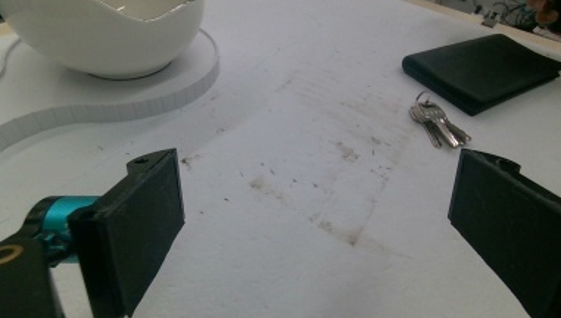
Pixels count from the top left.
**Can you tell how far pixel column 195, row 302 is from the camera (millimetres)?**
About 151 mm.

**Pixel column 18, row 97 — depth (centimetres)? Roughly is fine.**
Its depth is about 22 cm.

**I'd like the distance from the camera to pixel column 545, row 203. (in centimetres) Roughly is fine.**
Looks like 7 cm.

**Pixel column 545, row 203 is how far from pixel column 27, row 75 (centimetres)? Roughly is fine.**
31 cm or so.

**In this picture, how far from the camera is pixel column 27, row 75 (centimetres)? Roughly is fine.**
Pixel column 27, row 75 sits about 24 cm away.

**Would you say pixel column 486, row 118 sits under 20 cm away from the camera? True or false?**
false

